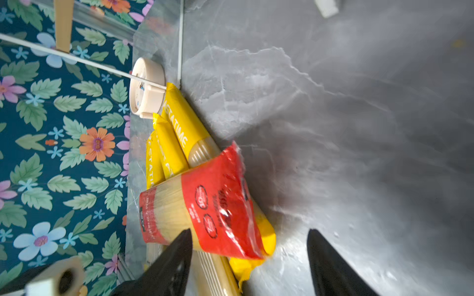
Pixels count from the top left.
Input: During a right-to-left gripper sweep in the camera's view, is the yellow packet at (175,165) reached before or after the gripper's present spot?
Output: after
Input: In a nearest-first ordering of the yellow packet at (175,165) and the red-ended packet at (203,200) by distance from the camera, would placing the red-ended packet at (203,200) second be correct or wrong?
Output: wrong
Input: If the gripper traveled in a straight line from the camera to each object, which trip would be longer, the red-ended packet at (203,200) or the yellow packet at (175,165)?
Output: the yellow packet
